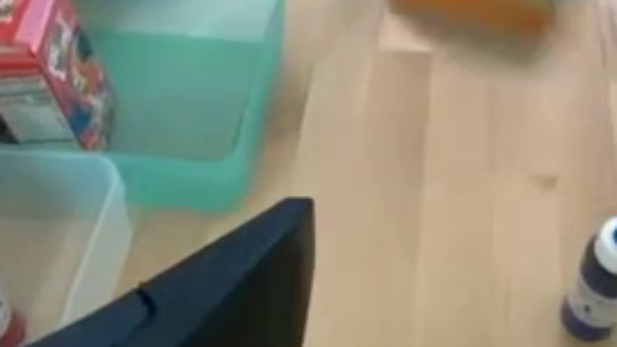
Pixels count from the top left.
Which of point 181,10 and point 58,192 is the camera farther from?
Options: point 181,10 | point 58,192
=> point 181,10
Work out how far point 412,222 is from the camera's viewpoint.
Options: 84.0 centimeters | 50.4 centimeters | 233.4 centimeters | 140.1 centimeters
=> 50.4 centimeters
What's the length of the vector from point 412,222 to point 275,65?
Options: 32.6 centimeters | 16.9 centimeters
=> 16.9 centimeters
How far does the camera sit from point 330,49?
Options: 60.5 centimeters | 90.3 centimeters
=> 60.5 centimeters
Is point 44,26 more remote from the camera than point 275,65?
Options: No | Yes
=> No
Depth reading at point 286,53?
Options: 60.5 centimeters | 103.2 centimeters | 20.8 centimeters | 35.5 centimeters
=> 60.5 centimeters
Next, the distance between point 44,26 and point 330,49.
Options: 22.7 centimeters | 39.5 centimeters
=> 22.7 centimeters
